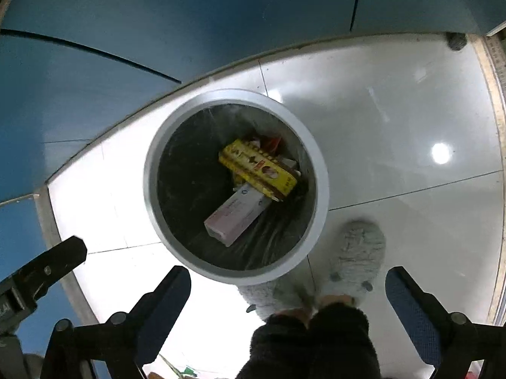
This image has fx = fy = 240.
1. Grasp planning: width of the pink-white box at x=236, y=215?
56 millimetres
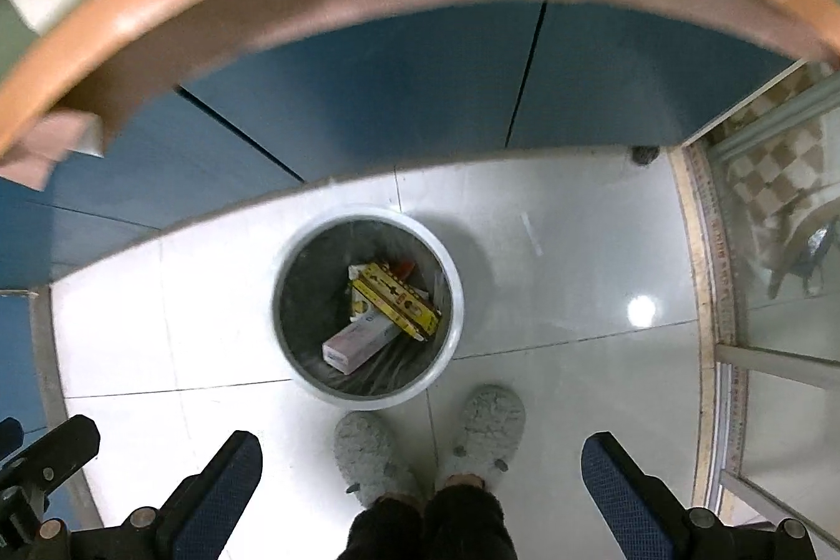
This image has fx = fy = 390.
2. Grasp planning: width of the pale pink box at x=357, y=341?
58 millimetres
